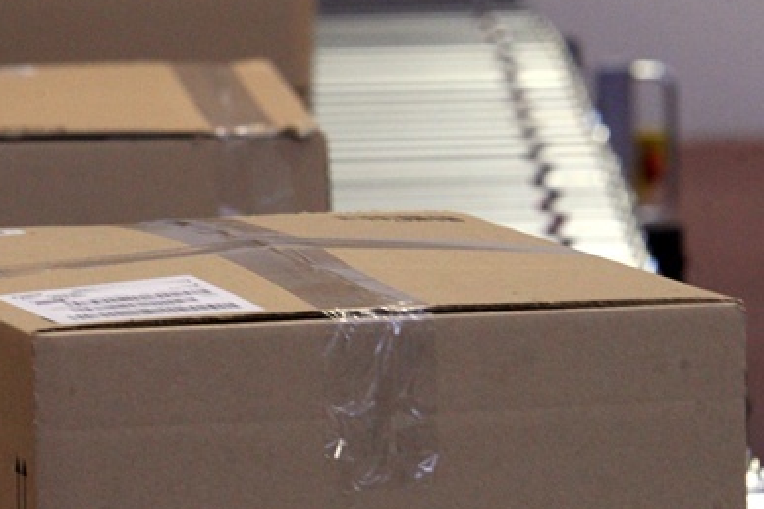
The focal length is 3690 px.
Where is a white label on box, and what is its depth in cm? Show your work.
Position in the image: (132, 301)
Endpoints: (0, 301), (256, 303)
Size in the image = √((256 - 0)² + (303 - 301)²) = 256 px
True size ≈ 14.9 cm
Depth = focal length × true size / size in the image = 3690 × 14.9 / 256 = 214.8 cm
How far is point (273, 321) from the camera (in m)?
2.112
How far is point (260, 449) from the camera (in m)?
2.101
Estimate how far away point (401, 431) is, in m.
2.112
